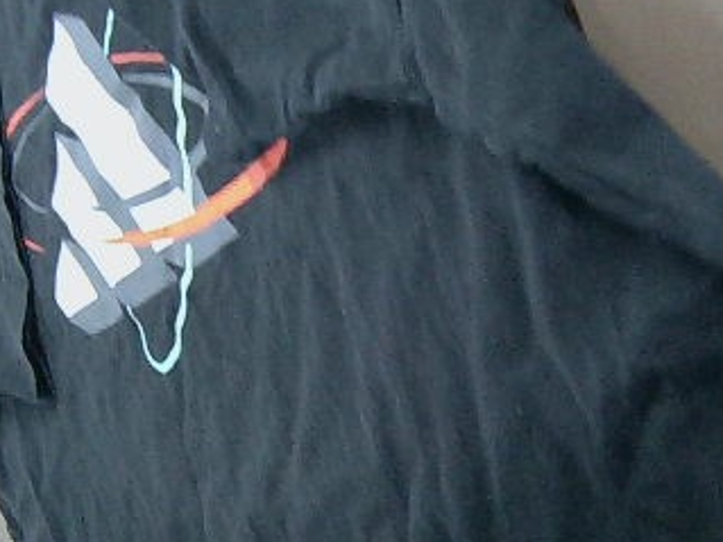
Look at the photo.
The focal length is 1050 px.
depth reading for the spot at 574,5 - 24.1 centimetres.
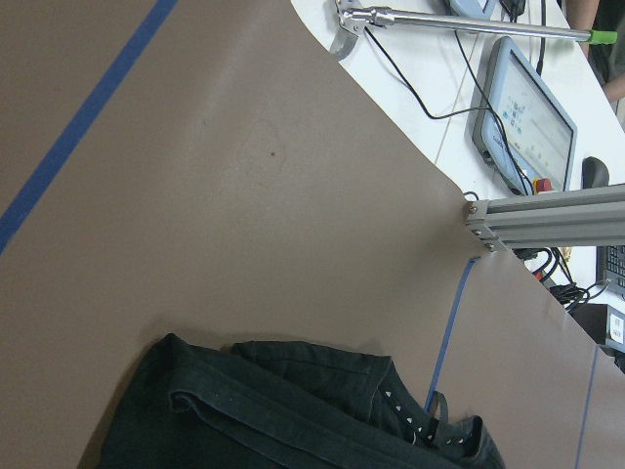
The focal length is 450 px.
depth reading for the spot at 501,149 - 73.1 centimetres.
